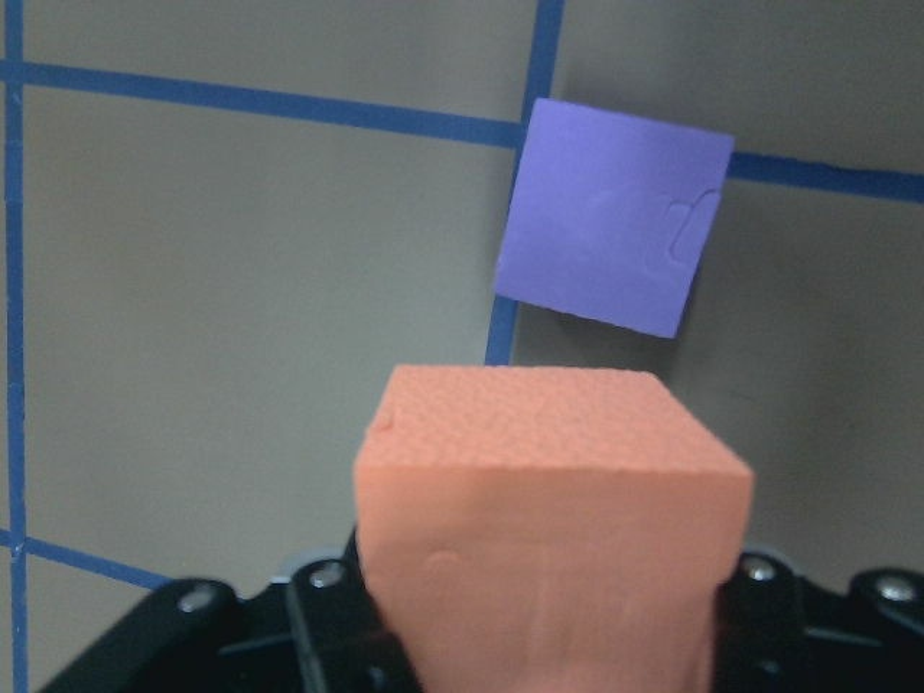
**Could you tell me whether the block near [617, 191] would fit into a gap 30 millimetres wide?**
No

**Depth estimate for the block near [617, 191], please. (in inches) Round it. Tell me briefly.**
The range from the camera to the block near [617, 191] is 8 inches.

